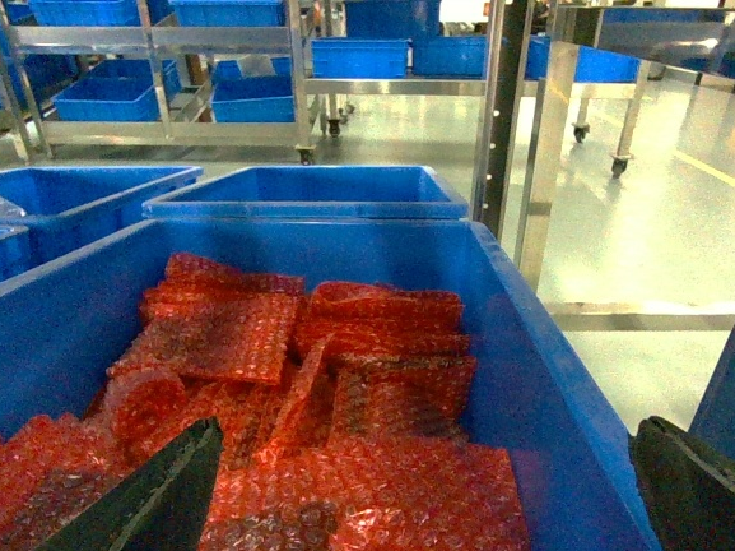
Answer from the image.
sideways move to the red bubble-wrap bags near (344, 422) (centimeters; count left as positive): +3
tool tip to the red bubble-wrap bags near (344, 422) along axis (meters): 0.19
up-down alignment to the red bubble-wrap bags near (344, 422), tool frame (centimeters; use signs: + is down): +17
